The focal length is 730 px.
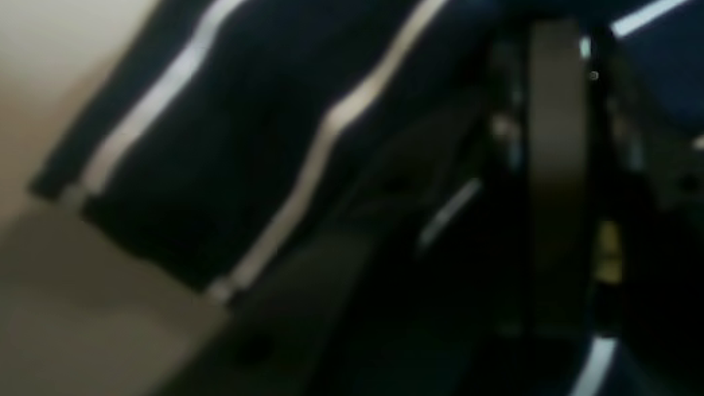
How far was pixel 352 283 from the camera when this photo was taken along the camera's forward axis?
0.07m

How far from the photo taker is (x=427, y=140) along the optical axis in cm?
9.4

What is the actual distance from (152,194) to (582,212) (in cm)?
7.1

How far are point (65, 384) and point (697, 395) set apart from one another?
10.2 cm

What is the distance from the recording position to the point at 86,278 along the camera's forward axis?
13.4 centimetres

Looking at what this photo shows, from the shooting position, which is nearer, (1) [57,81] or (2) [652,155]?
(2) [652,155]

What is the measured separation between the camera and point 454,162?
0.296 ft

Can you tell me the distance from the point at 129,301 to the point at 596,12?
0.09 metres

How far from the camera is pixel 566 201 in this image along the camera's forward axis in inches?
3.74

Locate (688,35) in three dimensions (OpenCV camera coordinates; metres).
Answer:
(0.057, -0.028, 0.115)

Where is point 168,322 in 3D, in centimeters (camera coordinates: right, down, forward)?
(-2.7, 1.9, 13.2)

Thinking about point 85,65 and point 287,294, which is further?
point 85,65

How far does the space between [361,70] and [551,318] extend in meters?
0.05

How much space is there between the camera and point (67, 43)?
5.01 inches

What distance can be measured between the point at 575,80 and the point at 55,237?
86 mm

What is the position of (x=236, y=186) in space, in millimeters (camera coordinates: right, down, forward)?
(-18, -2, 130)

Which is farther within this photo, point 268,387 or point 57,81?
point 57,81

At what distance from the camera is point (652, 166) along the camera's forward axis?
0.08 metres

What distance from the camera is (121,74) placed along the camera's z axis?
0.13m

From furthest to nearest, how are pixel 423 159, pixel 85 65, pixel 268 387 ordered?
pixel 85 65 → pixel 423 159 → pixel 268 387

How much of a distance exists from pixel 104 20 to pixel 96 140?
0.75 inches

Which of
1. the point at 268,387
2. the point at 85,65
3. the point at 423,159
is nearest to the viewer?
the point at 268,387

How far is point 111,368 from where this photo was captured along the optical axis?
13.5cm
